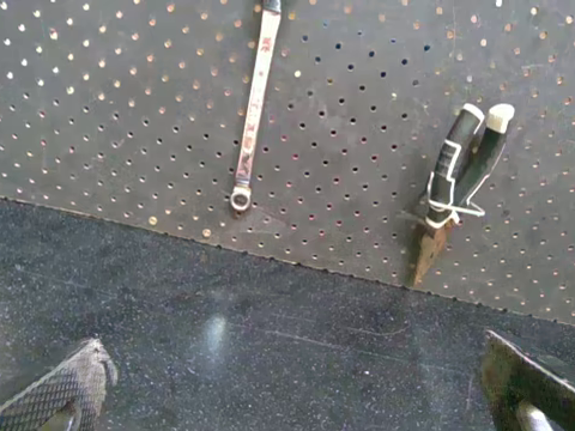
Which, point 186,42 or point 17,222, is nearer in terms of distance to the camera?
point 186,42

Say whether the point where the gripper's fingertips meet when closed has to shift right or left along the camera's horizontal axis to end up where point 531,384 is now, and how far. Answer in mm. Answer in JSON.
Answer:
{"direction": "right", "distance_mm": 50}

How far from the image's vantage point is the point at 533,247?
1.146 ft

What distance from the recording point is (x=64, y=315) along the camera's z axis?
27.3 centimetres

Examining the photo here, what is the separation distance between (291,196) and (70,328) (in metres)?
0.198

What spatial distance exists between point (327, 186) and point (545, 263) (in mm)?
214

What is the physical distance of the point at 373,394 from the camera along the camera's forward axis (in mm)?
270

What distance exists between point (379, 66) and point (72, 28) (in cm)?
24.1

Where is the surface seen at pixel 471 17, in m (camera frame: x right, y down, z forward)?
(0.132, -0.142, 0.278)

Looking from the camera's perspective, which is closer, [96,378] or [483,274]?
[96,378]

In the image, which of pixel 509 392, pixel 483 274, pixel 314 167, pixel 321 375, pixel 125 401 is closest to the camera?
pixel 509 392

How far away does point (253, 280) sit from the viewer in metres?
0.343

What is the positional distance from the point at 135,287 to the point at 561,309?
39.3 centimetres

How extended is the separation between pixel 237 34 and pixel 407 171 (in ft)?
0.576

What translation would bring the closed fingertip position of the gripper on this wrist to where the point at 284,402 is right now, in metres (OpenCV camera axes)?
(-0.001, 0.086, 0.155)

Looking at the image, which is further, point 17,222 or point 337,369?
point 17,222

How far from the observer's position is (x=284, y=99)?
311mm

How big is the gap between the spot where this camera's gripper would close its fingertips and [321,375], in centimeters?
19.5

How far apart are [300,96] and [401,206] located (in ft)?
0.425

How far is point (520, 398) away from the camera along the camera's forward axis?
82 millimetres

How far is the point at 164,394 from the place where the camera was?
0.239 m

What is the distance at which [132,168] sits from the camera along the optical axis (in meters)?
0.346

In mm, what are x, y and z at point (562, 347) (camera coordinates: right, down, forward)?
(248, 119, 350)

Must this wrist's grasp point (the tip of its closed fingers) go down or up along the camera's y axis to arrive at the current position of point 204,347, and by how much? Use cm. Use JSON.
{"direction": "down", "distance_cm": 5.8}

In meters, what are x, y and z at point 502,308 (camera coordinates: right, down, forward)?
(0.210, 0.091, 0.379)

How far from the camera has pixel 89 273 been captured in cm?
31.1

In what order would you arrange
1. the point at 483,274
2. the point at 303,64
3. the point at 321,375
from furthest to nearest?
the point at 483,274 → the point at 303,64 → the point at 321,375
